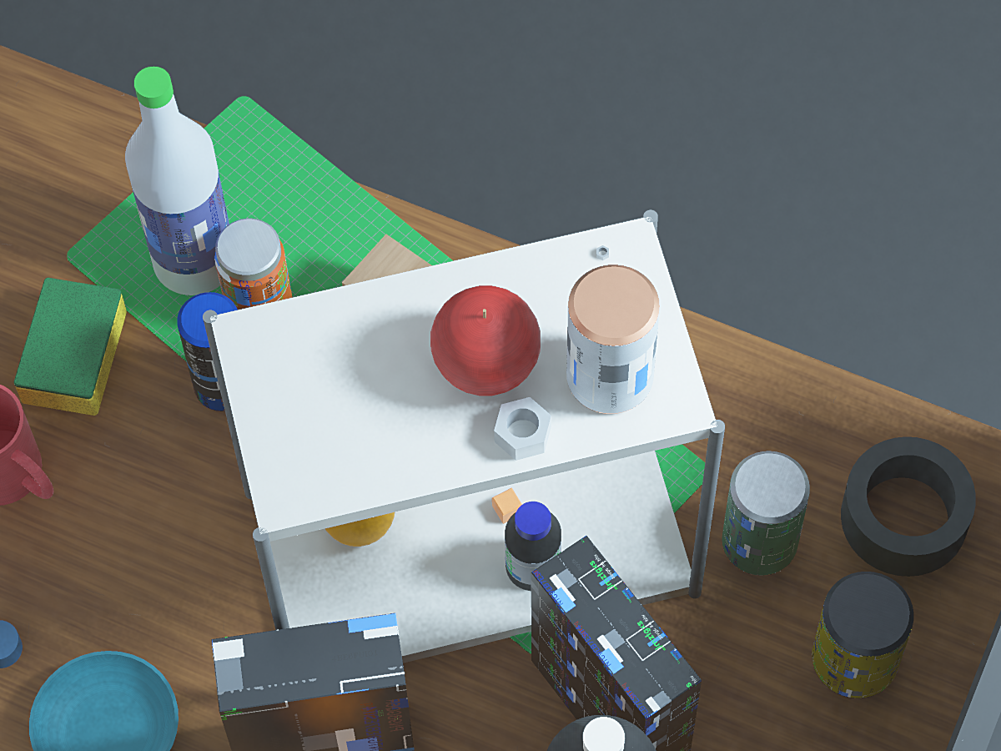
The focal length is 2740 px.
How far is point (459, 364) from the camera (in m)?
2.02
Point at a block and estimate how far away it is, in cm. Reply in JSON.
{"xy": [505, 504], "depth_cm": 235.9}
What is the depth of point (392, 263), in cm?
241.2
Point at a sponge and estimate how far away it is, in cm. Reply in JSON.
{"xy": [70, 346], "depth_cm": 242.8}
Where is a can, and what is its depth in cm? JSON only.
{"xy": [611, 338], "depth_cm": 195.6}
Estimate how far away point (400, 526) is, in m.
2.37
